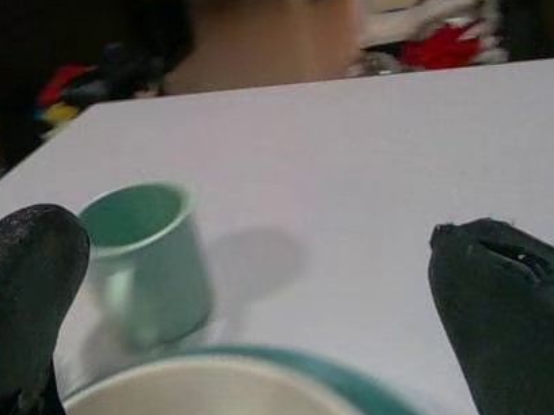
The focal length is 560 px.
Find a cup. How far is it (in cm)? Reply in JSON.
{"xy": [147, 259], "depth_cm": 29.0}
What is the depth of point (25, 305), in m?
0.075
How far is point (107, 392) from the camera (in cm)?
21.2
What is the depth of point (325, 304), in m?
0.325
